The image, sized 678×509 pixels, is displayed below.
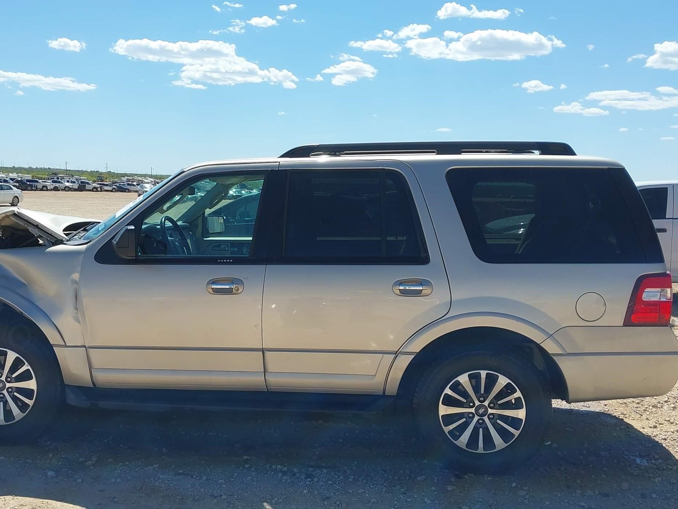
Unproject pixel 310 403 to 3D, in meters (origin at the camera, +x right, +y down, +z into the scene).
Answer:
(-0.19, 0.99, 4.87)

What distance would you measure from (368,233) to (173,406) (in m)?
1.75

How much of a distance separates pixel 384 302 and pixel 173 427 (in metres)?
2.09

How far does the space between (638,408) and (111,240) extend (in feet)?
15.3

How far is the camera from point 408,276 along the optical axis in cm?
476

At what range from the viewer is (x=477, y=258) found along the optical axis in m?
4.79

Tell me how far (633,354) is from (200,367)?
9.14ft

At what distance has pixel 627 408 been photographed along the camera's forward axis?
21.3ft

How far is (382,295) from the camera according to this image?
4.74 m

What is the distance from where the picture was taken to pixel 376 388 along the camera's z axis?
4875 mm

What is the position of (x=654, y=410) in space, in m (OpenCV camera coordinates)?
(2.69, 1.34, 6.45)

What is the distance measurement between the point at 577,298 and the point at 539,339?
1.16 ft

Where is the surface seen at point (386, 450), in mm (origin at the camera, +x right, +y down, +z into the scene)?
(343, 1404, 5285)

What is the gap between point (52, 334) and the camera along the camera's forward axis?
498 cm

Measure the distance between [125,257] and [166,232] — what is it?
0.42 metres

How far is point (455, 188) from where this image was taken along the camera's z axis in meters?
4.92

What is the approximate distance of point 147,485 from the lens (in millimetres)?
4578

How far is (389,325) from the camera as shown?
4.76 metres
